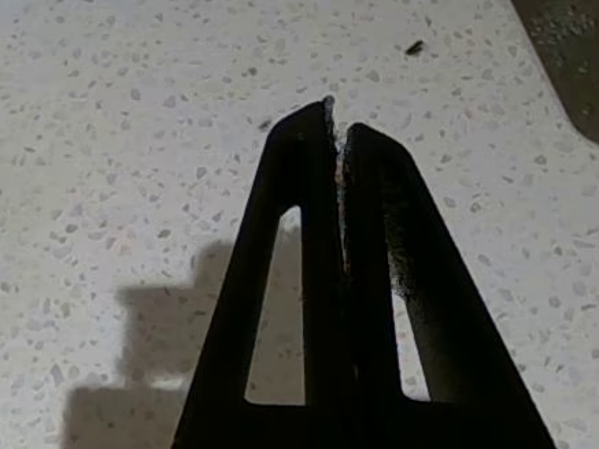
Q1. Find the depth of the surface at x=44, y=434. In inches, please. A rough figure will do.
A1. 10 in

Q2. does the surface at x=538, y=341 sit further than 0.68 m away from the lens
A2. no

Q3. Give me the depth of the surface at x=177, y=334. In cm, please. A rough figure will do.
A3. 27 cm

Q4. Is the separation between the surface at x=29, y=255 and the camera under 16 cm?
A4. no

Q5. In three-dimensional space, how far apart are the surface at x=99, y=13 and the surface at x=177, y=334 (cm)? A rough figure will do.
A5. 12 cm

